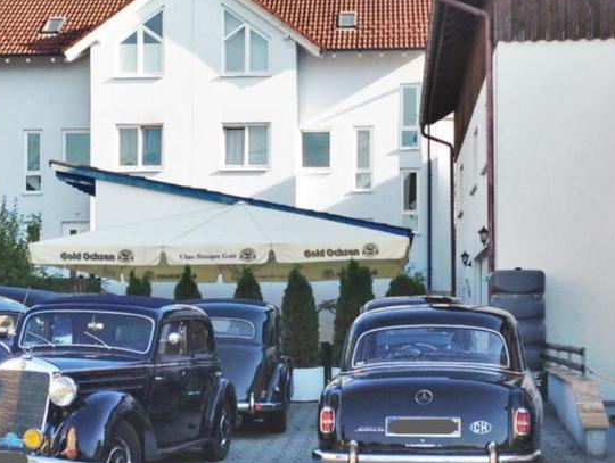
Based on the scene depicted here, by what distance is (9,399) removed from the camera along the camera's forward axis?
893 centimetres

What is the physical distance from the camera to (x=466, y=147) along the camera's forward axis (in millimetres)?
25296

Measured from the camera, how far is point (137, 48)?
3558cm

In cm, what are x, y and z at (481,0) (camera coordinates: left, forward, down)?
(-301, 2092, -401)

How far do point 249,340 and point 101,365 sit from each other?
4.77 metres

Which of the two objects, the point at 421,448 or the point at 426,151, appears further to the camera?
the point at 426,151

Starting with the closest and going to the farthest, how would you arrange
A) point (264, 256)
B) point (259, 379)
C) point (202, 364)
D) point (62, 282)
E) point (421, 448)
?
point (421, 448) → point (202, 364) → point (259, 379) → point (264, 256) → point (62, 282)

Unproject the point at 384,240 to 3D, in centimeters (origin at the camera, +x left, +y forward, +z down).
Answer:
(-112, 1735, 14)

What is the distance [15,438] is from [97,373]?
893mm

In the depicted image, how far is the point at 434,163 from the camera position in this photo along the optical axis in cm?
3555

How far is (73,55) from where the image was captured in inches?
1379

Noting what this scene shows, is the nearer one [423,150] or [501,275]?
[501,275]

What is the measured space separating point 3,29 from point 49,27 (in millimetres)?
1448

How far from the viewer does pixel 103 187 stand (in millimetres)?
26532

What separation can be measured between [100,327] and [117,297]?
0.67 m

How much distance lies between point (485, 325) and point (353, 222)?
10.9 m

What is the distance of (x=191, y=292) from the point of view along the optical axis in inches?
924

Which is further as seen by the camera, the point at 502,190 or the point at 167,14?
the point at 167,14

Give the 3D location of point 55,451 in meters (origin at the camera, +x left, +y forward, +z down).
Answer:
(1.87, 8.69, 1.63)

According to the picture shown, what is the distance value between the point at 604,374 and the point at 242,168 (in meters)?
19.2

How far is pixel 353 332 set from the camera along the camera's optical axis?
1043cm

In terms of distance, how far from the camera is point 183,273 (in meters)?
21.7

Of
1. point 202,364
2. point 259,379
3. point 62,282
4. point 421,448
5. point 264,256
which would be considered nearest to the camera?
point 421,448
